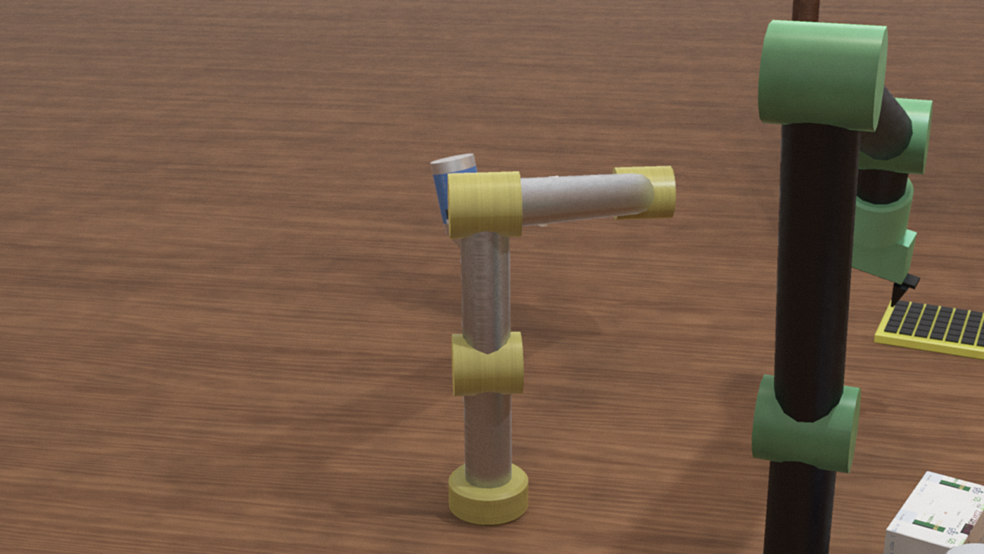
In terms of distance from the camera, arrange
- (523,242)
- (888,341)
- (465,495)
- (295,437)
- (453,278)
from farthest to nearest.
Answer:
(523,242), (453,278), (888,341), (295,437), (465,495)

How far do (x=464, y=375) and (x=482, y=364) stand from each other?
0.064ft

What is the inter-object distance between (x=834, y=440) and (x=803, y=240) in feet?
0.609

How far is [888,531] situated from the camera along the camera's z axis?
1188 millimetres

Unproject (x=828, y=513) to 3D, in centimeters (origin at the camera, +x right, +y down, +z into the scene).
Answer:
(28.2, 19.8, 112.9)

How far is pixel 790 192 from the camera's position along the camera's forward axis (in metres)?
0.978

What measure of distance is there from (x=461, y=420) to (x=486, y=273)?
33.6 cm

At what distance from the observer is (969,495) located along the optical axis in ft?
4.068

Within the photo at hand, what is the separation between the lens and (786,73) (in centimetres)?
91.6

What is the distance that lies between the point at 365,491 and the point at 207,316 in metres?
0.543

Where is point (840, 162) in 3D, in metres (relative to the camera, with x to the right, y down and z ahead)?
(0.246, -0.081, 0.951)

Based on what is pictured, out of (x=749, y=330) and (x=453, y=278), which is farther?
(x=453, y=278)

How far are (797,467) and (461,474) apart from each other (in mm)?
386

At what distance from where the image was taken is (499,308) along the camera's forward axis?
1277 millimetres

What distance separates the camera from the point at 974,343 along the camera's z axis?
5.594 ft

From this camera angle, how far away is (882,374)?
1656 millimetres

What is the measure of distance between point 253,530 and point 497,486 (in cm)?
24.7

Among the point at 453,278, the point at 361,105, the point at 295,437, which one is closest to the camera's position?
the point at 295,437

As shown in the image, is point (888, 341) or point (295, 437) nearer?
point (295, 437)

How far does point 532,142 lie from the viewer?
266.3 centimetres

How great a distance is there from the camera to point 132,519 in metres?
1.357

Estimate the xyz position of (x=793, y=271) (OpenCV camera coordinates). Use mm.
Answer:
(226, -4, 1012)
